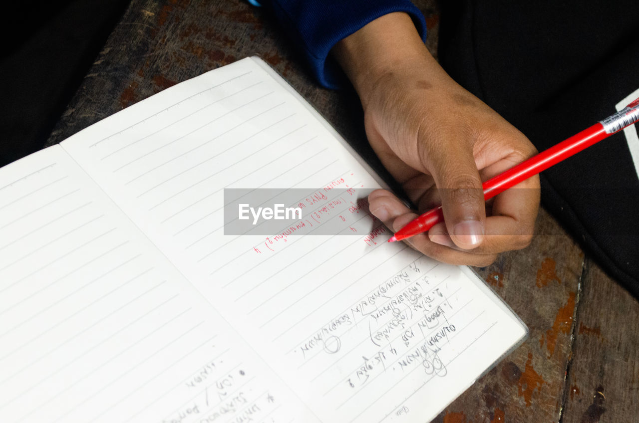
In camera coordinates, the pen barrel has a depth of 0.20 m.
